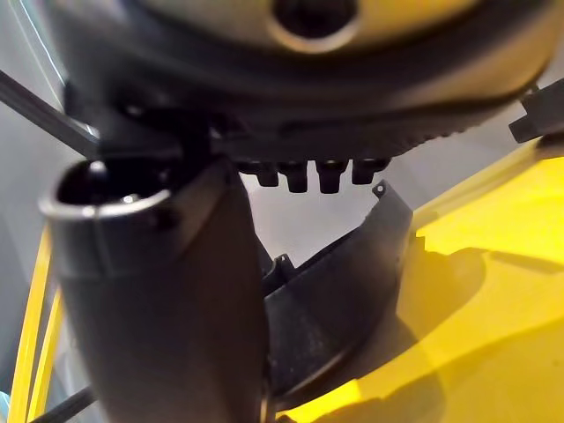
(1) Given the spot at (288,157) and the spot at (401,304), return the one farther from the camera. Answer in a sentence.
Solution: Comparing how far the spot at (288,157) and the spot at (401,304) are from the camera, the farther is the spot at (401,304).
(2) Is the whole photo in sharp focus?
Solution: No, the nearest parts at the top and left look blurry and the image is soft overall.
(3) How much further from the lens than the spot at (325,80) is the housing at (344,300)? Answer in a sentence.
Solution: The housing at (344,300) is more remote from the camera than the spot at (325,80) by 0.083 meters.
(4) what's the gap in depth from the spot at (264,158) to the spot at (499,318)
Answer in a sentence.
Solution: Seen from the camera, the spot at (499,318) lies further off than the spot at (264,158) by about 0.031 meters.
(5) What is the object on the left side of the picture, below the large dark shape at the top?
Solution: It is a dark, hollow tube-like part with an open, rounded top rim.
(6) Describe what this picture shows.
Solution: A close-up view of dark, plastic-looking mechanical parts, including a curved piece and a row of short prongs, with a bright yellow surface at the lower right and a grey background.
